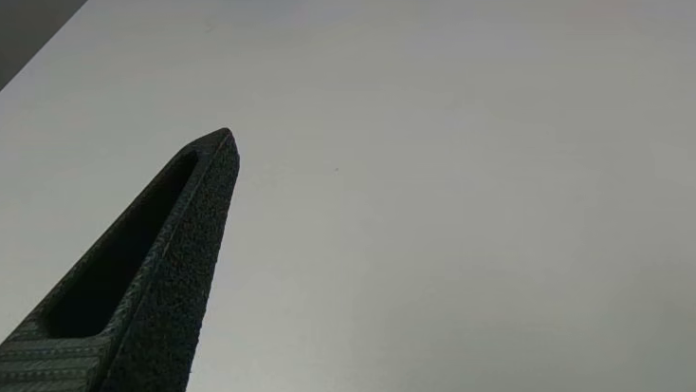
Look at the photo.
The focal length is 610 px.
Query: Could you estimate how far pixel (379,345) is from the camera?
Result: 24.9 cm
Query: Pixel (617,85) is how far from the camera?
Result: 34.8 cm
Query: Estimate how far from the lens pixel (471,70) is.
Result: 37.7 cm
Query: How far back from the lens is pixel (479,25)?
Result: 41.6 cm
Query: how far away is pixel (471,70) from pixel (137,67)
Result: 22.2 cm
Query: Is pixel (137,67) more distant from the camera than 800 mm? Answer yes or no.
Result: no
